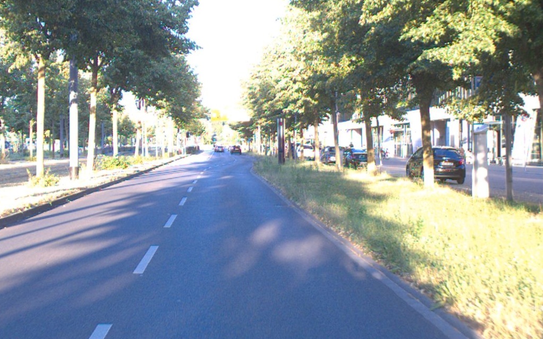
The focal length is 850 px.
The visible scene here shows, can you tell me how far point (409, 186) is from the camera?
28.1 metres

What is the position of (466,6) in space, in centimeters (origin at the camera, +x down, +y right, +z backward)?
(-275, 343, -1509)

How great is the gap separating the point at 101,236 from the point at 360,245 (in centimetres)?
420

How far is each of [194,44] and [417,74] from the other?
12609 mm

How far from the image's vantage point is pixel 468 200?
2081 centimetres

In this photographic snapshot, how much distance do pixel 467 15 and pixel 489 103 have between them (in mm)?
5078

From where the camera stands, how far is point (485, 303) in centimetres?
750

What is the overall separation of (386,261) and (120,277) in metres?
3.58

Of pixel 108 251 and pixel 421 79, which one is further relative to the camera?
pixel 421 79

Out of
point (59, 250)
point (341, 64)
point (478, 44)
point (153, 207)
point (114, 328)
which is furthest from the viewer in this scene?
point (341, 64)

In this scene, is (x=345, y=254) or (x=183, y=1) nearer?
(x=345, y=254)

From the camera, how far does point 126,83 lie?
47.4 meters

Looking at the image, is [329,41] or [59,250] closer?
[59,250]

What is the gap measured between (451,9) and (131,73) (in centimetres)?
3829

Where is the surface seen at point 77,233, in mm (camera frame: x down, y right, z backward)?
(1029, -3262, -14226)

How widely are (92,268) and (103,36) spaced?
66.6ft

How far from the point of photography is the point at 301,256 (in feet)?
38.9

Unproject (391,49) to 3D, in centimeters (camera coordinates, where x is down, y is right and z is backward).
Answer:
(-340, 357, -2544)

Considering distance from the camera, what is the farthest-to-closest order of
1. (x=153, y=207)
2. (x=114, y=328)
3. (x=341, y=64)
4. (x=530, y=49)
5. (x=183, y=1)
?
(x=183, y=1) > (x=341, y=64) > (x=153, y=207) > (x=530, y=49) > (x=114, y=328)

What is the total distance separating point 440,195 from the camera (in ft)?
78.0

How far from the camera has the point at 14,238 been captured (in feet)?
43.6

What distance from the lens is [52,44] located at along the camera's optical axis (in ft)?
79.2

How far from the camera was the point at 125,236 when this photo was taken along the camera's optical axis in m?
13.9
